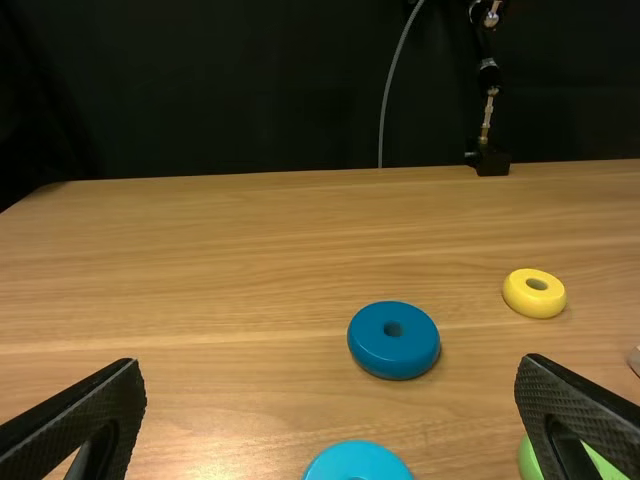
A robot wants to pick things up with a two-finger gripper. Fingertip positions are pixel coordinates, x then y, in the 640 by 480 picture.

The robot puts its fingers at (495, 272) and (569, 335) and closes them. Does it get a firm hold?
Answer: Yes

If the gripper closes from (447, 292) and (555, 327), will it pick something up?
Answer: No

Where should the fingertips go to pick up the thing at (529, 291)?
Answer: [[489, 286], [577, 314]]

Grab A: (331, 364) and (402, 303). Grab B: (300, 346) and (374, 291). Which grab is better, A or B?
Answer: A

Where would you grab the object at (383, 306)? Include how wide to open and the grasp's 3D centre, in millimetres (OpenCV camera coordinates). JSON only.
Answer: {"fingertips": [[334, 337], [452, 353]], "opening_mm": 88, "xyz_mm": [51, 80, 291]}

